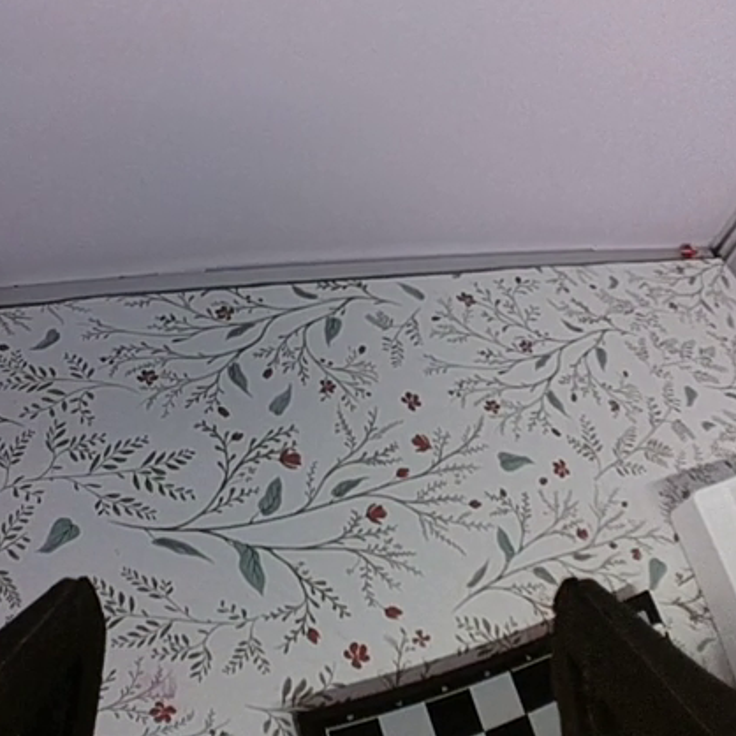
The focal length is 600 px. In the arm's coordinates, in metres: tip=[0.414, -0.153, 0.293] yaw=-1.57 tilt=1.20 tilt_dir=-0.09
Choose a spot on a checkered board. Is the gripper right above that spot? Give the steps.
Checkered board: at (495, 699)
Where the gripper would land: (225, 720)
Gap right in the picture: about 0.168 m
Gap up in the picture: about 0.011 m
Picture right, in the arm's axes = (cos(yaw), sin(yaw)) = (cos(-1.57), sin(-1.57)) = (0.001, -1.000)
Picture up, in the arm's axes = (-sin(yaw), cos(yaw)) = (1.000, 0.001)
Move = gap right * picture right + gap up * picture up = 0.168 * (0.001, -1.000) + 0.011 * (1.000, 0.001) = (0.011, -0.168) m
Goal = tip + move = (0.414, -0.153) + (0.011, -0.168) = (0.425, -0.321) m
Length of the move = sqrt(0.011^2 + (-0.168)^2) = 0.168 m
Lined up (within 0.02 m)? 0.168 >= 0.02, so no
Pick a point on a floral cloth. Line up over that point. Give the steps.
Floral cloth: at (316, 488)
Where the gripper would land: (225, 720)
Gap right in the picture: about 0.053 m
Gap up in the picture: about 0.168 m
Picture right, in the arm's axes = (cos(yaw), sin(yaw)) = (cos(-1.57), sin(-1.57)) = (0.001, -1.000)
Picture up, in the arm's axes = (-sin(yaw), cos(yaw)) = (1.000, 0.001)
Move = gap right * picture right + gap up * picture up = 0.053 * (0.001, -1.000) + 0.168 * (1.000, 0.001) = (0.168, -0.053) m
Goal = tip + move = (0.414, -0.153) + (0.168, -0.053) = (0.582, -0.206) m
Length of the move = sqrt(0.168^2 + (-0.053)^2) = 0.176 m
Lined up to begin with (within 0.02 m)? 0.176 >= 0.02, so no
